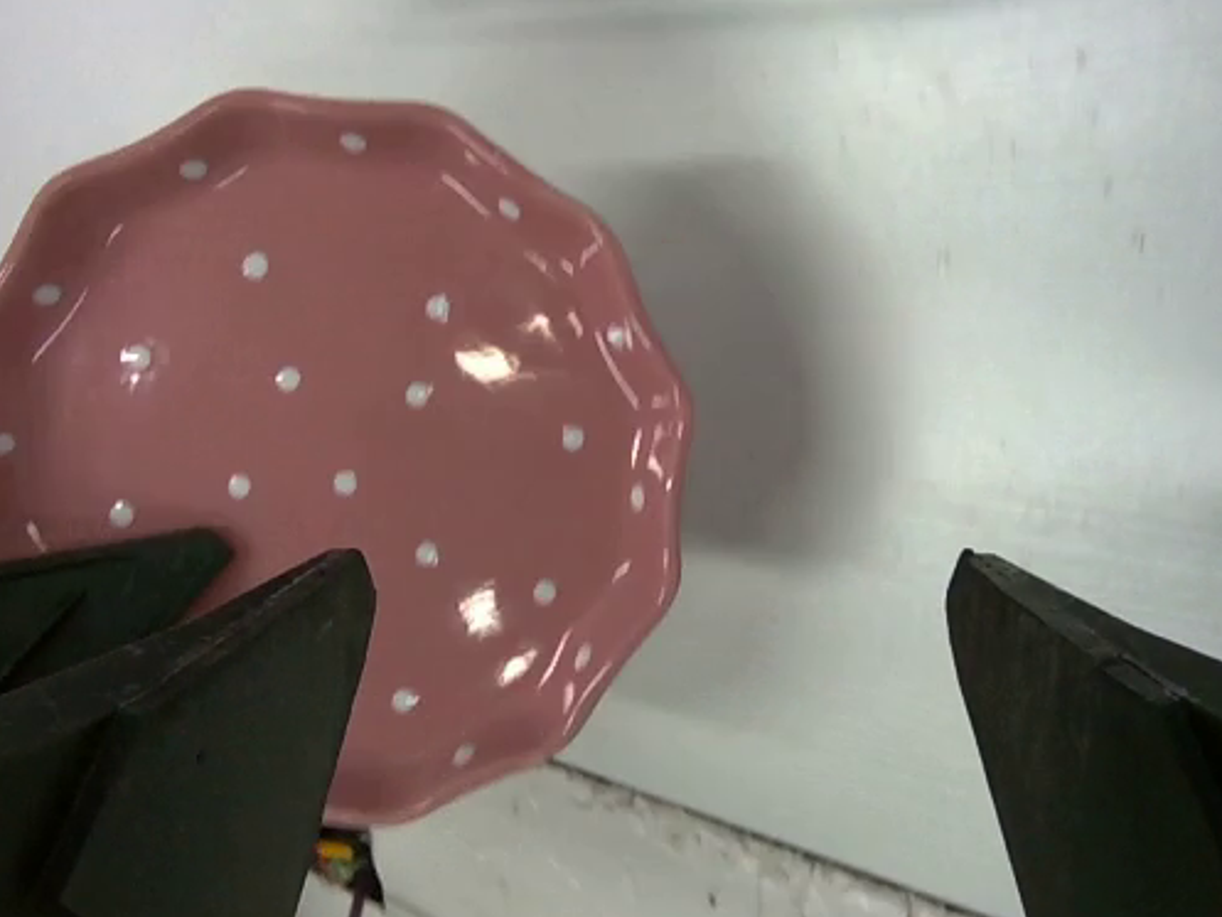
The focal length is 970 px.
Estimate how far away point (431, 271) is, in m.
0.266
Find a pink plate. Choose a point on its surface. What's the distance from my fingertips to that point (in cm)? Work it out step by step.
Where the fingertips would meet: pixel (653, 572), depth: about 14.9 cm
Pink plate: pixel (320, 443), depth: about 27.1 cm
Forward = object depth - fingertip depth = 27.1 - 14.9 = 12.2 cm
Right of the fingertips: about -9.3 cm
Down from the fingertips: about -1.9 cm
Distance = sqrt(forward^2 + right^2 + down^2) = sqrt(12.2^2 + (-9.3)^2 + (-1.9)^2) = 15.5 cm
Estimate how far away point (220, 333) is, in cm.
26.7
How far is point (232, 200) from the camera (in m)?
0.263
